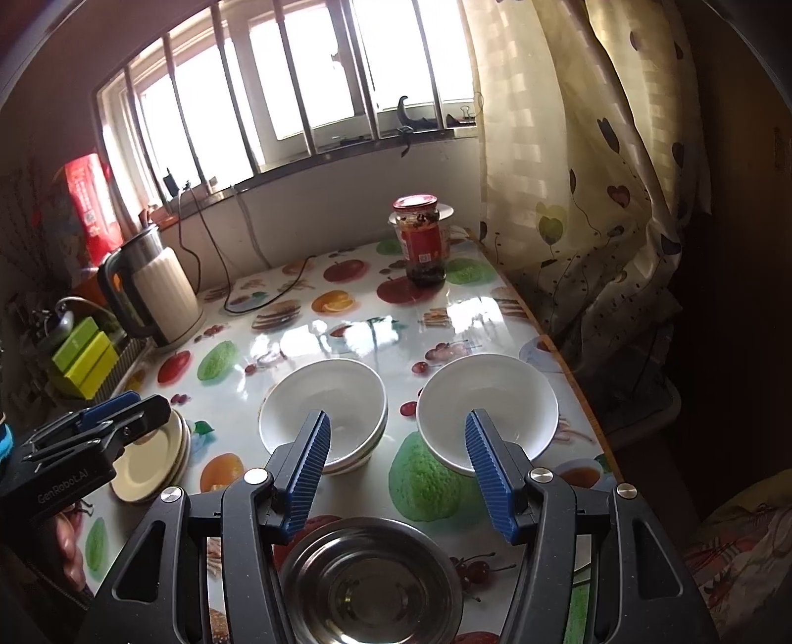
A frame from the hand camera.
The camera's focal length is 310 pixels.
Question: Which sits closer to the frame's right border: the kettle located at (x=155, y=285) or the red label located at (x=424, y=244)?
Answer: the red label

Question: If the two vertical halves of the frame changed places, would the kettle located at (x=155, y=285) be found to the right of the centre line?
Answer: yes

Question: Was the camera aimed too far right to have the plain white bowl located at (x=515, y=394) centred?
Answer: no

